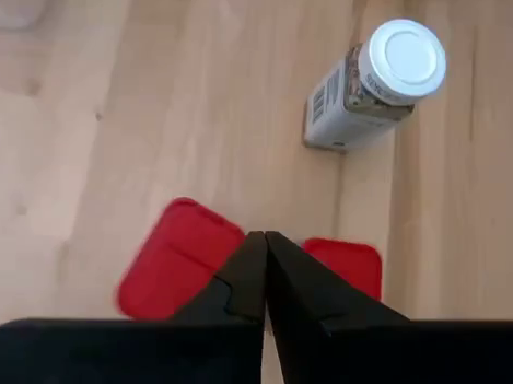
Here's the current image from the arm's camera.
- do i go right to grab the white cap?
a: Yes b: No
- a
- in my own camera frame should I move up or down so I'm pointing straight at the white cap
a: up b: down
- a
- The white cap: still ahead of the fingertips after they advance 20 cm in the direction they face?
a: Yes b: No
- b
